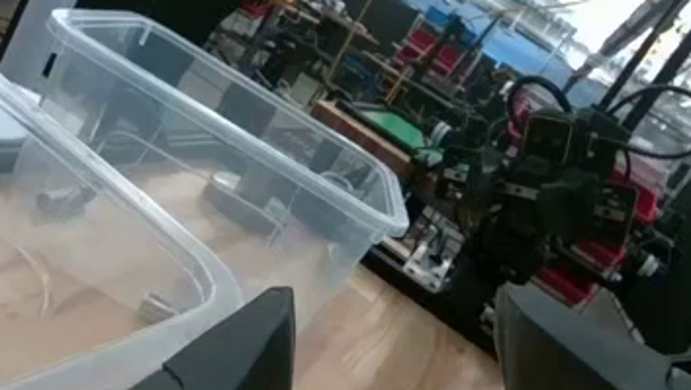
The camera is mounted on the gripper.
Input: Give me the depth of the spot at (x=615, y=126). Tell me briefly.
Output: Looking through the camera, the spot at (x=615, y=126) is about 63.2 centimetres away.
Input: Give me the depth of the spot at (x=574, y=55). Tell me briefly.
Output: Looking through the camera, the spot at (x=574, y=55) is about 482.0 centimetres away.
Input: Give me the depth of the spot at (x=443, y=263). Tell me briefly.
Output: Looking through the camera, the spot at (x=443, y=263) is about 87.4 centimetres away.
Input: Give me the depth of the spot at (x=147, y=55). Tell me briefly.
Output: Looking through the camera, the spot at (x=147, y=55) is about 53.6 centimetres away.
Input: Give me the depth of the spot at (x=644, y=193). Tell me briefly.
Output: Looking through the camera, the spot at (x=644, y=193) is about 59.0 centimetres away.
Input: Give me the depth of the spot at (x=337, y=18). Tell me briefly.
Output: Looking through the camera, the spot at (x=337, y=18) is about 506.7 centimetres away.
